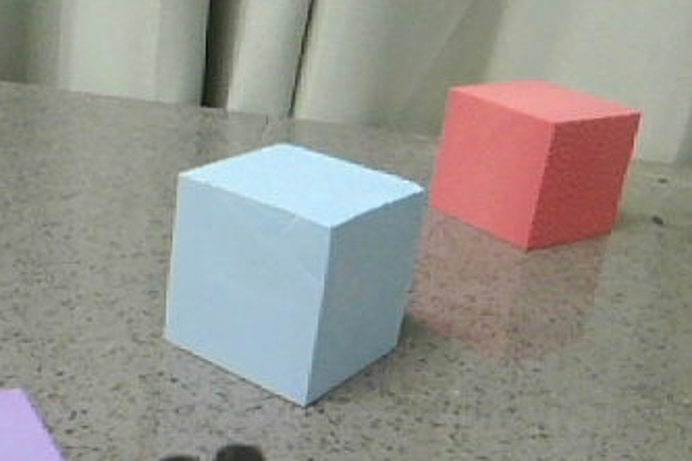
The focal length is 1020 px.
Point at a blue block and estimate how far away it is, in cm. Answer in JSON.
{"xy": [291, 254], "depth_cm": 31.1}
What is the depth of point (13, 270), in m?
0.395
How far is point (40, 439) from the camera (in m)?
0.187
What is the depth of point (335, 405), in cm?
32.4
